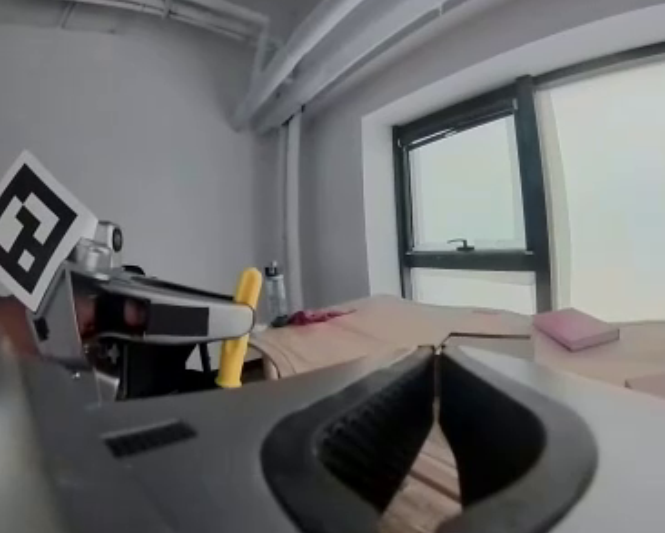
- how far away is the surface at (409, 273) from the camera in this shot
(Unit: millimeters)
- About 1773mm
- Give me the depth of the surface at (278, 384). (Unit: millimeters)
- About 86mm
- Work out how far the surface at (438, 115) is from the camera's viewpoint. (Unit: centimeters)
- About 136.9cm
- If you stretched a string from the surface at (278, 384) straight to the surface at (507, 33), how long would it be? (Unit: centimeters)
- About 130.9cm
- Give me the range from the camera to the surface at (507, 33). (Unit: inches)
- About 27.0in
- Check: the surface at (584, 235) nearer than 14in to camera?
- No
